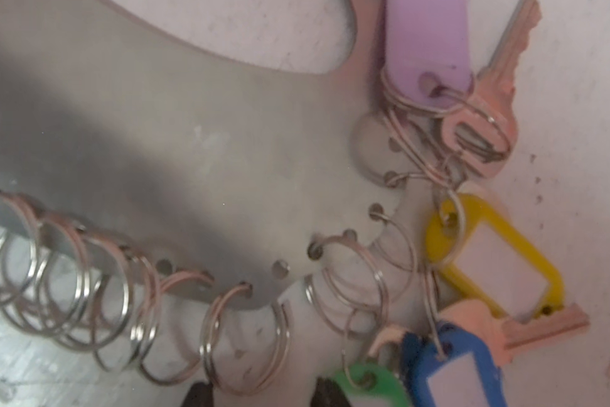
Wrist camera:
If this photo were turned upside down, which would then appear lower in it: the green tag at (380, 397) or the yellow tag at (497, 269)?
Answer:
the yellow tag
If the gripper ignored the item closer to the image's bottom edge, which of the yellow tag at (497, 269) or the green tag at (380, 397) would it pick?
Answer:
the yellow tag
If a rail moved the gripper sideways until it reached the purple tag at (427, 44), would it carry the gripper right or left in the camera image?
Answer:
right
Turned a quarter turn clockwise, would the green tag at (380, 397) sit above the yellow tag at (497, 269) in the picture?
Answer:
yes
If an outpainting tool extended the scene outward past the green tag at (380, 397), away from the yellow tag at (497, 269), which border would grow, left or right?
Answer:
left
